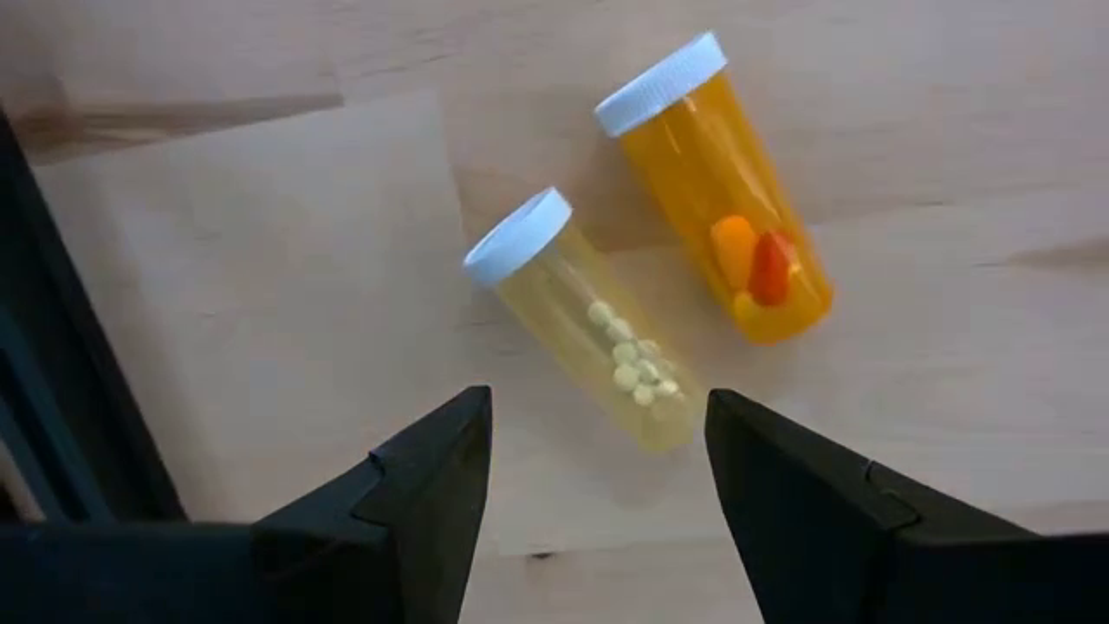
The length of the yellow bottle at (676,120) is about 6.8cm.
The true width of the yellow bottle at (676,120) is 2.5cm.
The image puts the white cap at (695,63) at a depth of 11.6cm.
